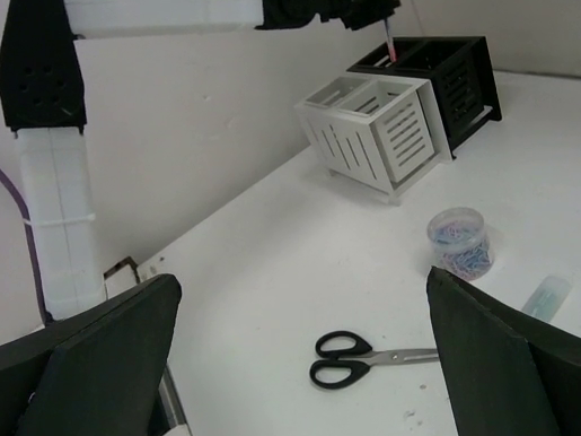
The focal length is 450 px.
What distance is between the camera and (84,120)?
1.316ft

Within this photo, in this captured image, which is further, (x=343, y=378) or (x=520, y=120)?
(x=520, y=120)

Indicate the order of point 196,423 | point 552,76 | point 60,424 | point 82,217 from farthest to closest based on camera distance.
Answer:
1. point 552,76
2. point 196,423
3. point 82,217
4. point 60,424

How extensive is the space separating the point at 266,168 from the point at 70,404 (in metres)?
0.80

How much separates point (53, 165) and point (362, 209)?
0.39 metres

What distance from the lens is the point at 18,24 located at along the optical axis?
355mm

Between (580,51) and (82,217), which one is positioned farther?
(580,51)

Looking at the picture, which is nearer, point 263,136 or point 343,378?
point 343,378

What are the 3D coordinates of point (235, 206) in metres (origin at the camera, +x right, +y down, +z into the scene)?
(-0.098, -0.021, 0.810)

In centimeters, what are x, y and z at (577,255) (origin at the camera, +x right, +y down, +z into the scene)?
(27.7, 3.7, 41.1)

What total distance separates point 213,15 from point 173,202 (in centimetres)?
46.0

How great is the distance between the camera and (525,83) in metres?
0.69

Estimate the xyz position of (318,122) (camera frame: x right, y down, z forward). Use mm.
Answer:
(41, -137, 640)

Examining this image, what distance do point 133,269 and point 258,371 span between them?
39.9 centimetres

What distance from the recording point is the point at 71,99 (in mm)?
386

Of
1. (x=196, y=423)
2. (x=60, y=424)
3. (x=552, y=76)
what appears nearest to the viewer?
(x=60, y=424)

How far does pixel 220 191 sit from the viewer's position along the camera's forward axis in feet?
2.81

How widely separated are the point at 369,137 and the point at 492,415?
477 mm

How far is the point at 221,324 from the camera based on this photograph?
57.6 cm

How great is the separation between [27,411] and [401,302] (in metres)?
0.43

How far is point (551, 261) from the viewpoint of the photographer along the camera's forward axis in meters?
0.42

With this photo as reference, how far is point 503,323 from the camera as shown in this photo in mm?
91

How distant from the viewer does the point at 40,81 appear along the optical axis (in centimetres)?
37.2
